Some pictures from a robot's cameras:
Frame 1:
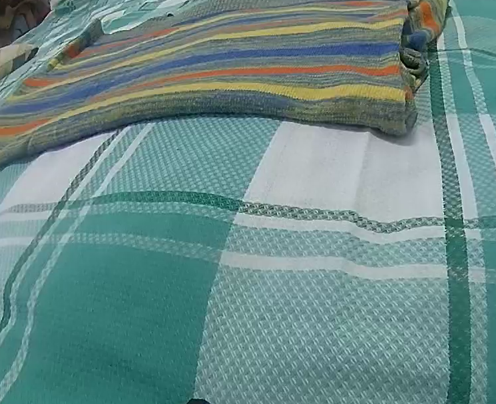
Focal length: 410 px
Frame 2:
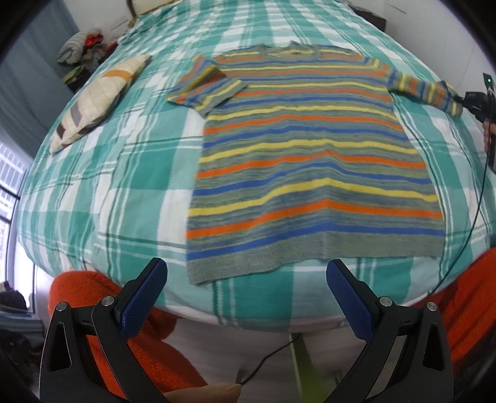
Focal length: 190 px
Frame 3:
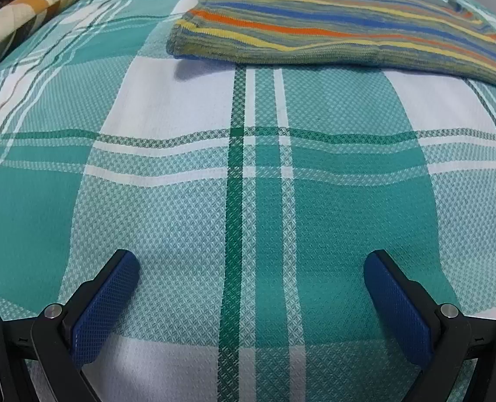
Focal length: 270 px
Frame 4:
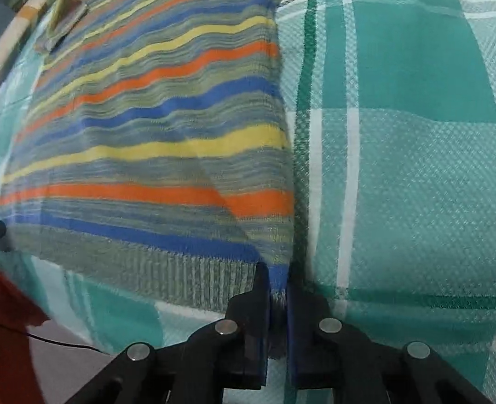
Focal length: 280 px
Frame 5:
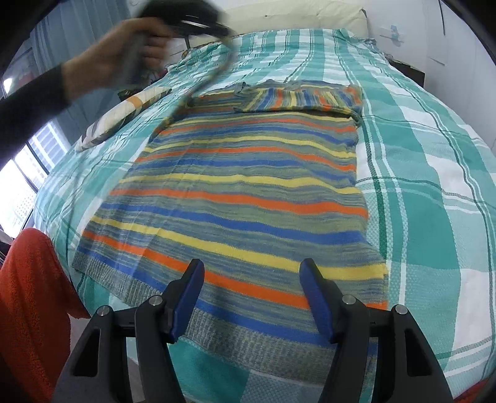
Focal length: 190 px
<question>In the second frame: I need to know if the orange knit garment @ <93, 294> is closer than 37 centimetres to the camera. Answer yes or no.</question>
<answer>yes</answer>
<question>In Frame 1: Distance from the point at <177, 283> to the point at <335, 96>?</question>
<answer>10.9 centimetres</answer>
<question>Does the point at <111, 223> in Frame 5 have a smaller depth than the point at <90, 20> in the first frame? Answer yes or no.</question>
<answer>yes</answer>
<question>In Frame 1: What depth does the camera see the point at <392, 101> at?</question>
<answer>16.5 centimetres</answer>
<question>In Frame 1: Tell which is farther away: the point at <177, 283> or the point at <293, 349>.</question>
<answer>the point at <177, 283></answer>
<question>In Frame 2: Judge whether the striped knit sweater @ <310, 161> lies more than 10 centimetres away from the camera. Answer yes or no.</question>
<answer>yes</answer>
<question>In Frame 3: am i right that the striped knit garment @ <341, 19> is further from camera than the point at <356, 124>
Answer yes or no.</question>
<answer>yes</answer>
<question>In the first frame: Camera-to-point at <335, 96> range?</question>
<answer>17.8 centimetres</answer>
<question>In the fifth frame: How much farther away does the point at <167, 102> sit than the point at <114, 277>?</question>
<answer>33.8 centimetres</answer>
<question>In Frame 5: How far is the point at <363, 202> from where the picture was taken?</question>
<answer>14.7 centimetres</answer>
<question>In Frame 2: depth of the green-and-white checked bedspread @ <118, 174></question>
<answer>27.3 centimetres</answer>
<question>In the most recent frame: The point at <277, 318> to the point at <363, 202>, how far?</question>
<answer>11.9 centimetres</answer>
